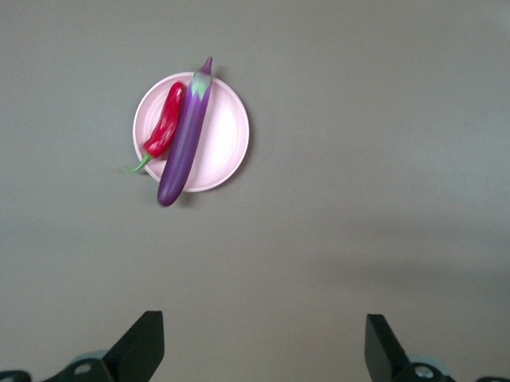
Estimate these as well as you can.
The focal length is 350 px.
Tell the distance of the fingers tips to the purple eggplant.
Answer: 44.9cm.
